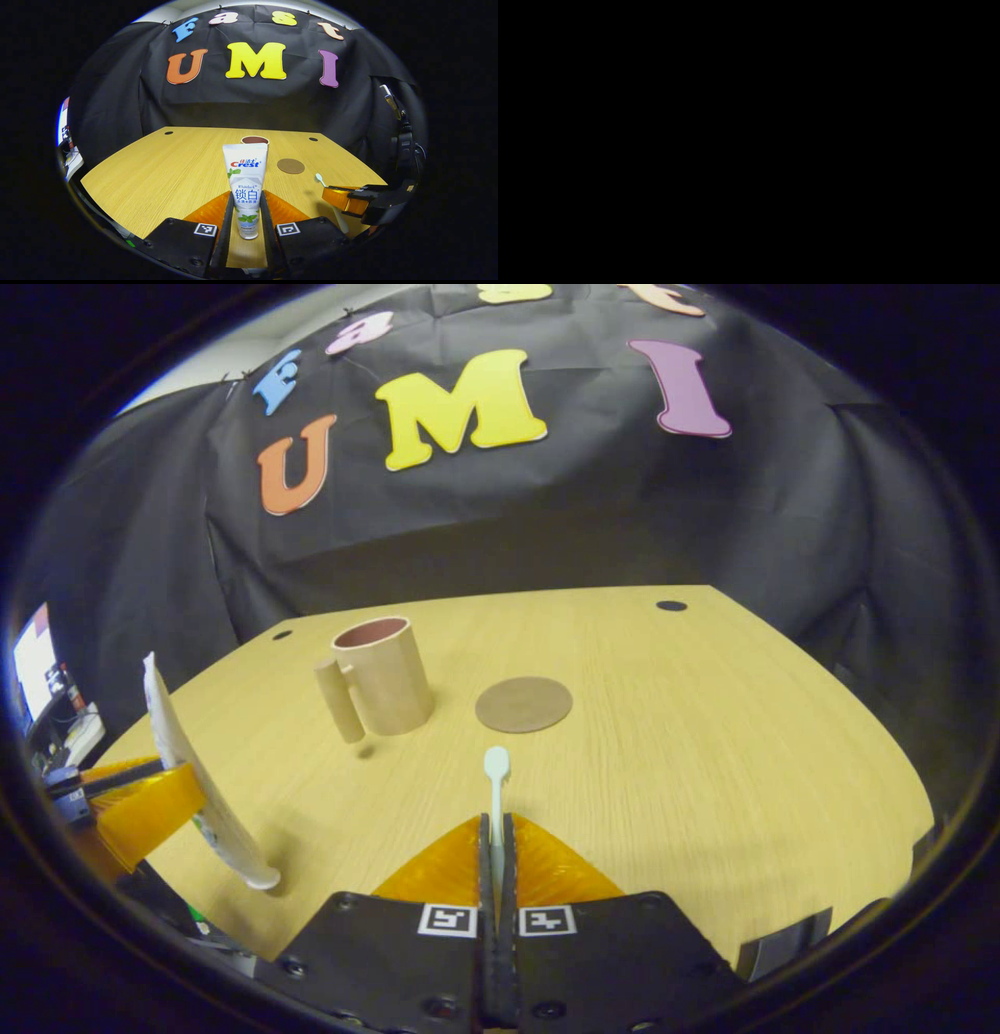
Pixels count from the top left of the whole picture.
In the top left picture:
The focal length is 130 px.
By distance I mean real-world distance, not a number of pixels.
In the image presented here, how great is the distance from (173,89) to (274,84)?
0.631m

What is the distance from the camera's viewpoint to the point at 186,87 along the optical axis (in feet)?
2.063

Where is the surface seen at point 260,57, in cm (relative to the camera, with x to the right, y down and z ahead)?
(7.3, -55.3, 55.2)

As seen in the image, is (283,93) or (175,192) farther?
(283,93)

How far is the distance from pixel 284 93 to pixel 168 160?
67.8 cm

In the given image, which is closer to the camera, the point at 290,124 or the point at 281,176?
the point at 281,176

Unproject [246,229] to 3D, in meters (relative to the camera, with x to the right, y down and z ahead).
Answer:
(-0.002, 0.136, 0.130)

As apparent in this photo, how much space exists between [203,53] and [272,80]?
46.9cm

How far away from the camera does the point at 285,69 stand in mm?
571

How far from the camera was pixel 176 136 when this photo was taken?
23.39 inches

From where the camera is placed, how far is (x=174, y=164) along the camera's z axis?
0.363m

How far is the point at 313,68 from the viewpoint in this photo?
52.7 cm

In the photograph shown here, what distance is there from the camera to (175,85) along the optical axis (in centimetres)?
61.5

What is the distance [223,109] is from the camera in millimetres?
698

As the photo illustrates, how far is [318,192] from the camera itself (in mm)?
264

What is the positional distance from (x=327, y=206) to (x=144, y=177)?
1.665ft

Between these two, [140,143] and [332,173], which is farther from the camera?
[140,143]
